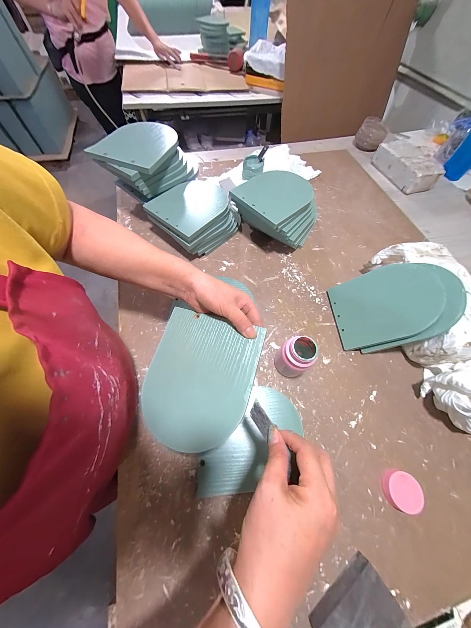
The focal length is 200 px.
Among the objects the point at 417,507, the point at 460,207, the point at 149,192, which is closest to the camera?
the point at 417,507

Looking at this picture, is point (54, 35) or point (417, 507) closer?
point (417, 507)

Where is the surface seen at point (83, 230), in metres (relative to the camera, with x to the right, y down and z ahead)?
(-0.202, -0.110, 0.272)

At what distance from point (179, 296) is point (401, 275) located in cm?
40.0

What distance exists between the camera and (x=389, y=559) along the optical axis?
0.933 feet

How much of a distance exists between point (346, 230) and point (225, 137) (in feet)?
4.927

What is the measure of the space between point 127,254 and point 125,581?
42.3 centimetres

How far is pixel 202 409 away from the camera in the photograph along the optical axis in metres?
0.255

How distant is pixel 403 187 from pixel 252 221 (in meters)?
0.562

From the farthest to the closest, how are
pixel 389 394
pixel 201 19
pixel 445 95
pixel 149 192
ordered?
1. pixel 201 19
2. pixel 445 95
3. pixel 149 192
4. pixel 389 394

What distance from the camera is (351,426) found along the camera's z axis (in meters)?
0.355

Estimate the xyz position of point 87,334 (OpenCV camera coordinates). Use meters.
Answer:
(-0.149, 0.021, 0.205)

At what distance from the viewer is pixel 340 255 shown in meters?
0.538

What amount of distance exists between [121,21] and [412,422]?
289.3 cm

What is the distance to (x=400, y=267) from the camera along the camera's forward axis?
386 millimetres

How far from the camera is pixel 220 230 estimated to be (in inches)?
19.57

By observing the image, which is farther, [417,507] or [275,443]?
[417,507]

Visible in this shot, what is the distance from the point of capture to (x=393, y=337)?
0.362 m

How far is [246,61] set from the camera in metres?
1.125

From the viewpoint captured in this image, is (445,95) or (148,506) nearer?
(148,506)

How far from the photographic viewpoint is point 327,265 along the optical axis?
20.56 inches

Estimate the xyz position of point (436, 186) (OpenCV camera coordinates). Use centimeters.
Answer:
(65.9, -41.9, 67.2)

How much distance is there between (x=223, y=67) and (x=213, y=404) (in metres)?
1.875
